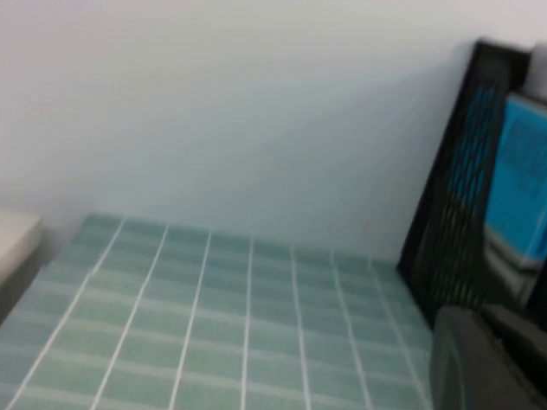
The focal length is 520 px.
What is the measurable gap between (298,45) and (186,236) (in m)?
0.245

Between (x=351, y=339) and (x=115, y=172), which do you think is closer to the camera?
(x=351, y=339)

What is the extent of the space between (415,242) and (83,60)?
41.6 cm

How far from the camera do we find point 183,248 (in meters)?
0.580

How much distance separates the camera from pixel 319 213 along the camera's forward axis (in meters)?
0.636

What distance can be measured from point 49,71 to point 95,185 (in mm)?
130

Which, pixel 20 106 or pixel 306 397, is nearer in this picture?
pixel 306 397

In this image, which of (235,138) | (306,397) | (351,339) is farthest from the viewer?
(235,138)

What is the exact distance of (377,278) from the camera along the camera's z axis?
0.619 metres

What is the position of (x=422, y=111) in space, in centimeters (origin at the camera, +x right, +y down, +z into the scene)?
(16.6, -10.5, 58.9)

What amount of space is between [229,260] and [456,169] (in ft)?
0.854

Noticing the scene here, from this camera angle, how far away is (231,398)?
387mm

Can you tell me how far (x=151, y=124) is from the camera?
1.886ft

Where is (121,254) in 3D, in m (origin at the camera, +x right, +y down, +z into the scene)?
(-0.155, 0.051, 0.539)

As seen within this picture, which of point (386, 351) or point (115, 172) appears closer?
point (386, 351)

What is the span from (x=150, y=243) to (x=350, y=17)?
0.318m

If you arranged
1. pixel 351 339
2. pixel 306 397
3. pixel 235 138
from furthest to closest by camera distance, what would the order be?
pixel 235 138, pixel 351 339, pixel 306 397

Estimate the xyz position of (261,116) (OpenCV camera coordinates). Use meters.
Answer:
(-0.013, -0.098, 0.581)

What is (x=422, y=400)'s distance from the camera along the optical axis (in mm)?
430

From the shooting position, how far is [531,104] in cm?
44.6

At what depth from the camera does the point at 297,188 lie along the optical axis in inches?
24.41

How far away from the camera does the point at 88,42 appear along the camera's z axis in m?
0.535

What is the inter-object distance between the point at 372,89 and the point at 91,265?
13.54 inches
